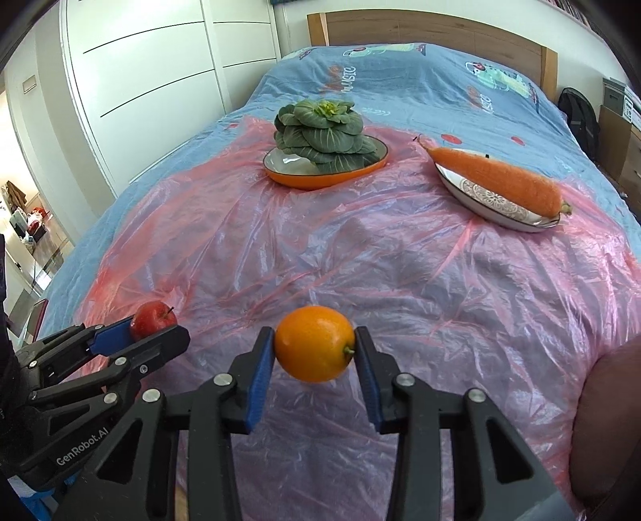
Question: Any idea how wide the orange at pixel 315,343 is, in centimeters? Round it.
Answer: Somewhere near 4 cm.

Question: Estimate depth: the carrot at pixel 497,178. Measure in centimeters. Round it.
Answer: It's about 21 cm away.

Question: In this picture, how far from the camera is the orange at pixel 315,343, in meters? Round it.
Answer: It's about 0.10 m away.

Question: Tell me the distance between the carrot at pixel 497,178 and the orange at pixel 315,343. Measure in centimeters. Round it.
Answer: I get 27 cm.

